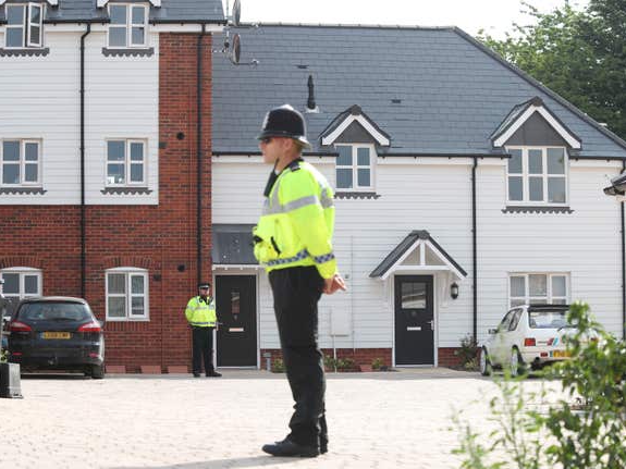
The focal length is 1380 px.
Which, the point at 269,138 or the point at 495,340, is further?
the point at 495,340

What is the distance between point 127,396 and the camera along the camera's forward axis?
1774 cm

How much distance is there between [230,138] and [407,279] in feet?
17.9

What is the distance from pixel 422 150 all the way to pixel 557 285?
4.80 m

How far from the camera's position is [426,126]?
112ft

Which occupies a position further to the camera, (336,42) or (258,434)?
(336,42)

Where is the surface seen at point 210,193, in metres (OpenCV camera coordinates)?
(-2.34, -0.95, 31.71)

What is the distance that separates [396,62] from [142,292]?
31.6 ft

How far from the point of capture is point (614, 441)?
20.3 feet

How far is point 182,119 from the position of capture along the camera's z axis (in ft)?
104

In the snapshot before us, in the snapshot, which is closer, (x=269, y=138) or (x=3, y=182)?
(x=269, y=138)

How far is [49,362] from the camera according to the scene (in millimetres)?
24375

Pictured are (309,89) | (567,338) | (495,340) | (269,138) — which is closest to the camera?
(567,338)

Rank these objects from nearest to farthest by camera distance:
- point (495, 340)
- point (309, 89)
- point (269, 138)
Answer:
1. point (269, 138)
2. point (495, 340)
3. point (309, 89)

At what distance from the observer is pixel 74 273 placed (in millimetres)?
31477

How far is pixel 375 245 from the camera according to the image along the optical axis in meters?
33.4

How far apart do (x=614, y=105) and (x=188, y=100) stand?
20.8 m

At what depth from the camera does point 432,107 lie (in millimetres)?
34847

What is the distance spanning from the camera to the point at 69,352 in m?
24.4

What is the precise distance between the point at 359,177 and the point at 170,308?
5716mm

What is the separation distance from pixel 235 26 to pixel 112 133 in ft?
19.9

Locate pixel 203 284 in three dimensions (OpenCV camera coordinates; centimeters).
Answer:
(-225, 103, 2840)

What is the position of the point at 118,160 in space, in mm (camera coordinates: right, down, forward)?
(-4479, -1702, 31874)
